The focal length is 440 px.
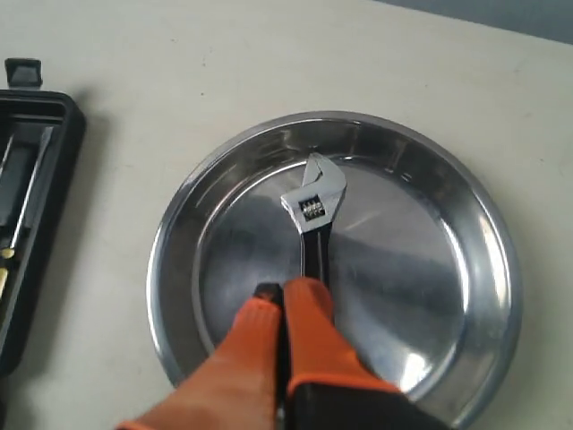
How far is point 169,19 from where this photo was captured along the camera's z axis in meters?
0.407

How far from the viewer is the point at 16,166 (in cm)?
33.9

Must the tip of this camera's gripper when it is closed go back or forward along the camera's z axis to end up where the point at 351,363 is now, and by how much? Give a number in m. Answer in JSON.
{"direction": "back", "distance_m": 0.042}

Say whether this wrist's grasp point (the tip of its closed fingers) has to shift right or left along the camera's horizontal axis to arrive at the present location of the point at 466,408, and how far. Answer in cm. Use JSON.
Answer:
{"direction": "right", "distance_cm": 10.3}

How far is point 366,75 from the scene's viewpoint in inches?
14.63

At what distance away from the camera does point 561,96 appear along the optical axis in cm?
35.2

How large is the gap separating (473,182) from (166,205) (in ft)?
0.731

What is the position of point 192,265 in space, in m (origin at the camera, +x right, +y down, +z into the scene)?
(-0.067, 0.049, 0.316)

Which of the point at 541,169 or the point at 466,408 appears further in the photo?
the point at 541,169

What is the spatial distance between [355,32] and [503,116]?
0.141m

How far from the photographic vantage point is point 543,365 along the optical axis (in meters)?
0.286

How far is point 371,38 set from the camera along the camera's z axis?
0.384m

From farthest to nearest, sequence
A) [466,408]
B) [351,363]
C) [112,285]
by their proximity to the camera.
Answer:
[112,285], [466,408], [351,363]

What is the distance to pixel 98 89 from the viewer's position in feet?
1.267

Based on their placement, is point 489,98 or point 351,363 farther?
point 489,98

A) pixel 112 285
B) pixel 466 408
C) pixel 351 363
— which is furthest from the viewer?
pixel 112 285

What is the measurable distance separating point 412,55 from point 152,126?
0.226 metres

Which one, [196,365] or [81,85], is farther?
[81,85]

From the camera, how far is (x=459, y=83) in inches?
14.29

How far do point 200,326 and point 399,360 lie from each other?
13.5 centimetres

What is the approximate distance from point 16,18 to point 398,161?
0.379 metres

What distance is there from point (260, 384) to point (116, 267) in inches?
11.27

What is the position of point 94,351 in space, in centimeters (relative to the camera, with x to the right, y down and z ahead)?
(-13.3, 10.8, 31.0)

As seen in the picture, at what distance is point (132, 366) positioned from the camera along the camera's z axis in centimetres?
30.4

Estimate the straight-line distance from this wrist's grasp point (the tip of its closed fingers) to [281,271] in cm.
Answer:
20.1

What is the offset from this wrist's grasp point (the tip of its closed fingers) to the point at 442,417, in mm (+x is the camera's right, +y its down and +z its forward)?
(91, 95, 137)

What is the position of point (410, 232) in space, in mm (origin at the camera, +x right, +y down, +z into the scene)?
(90, 26, 319)
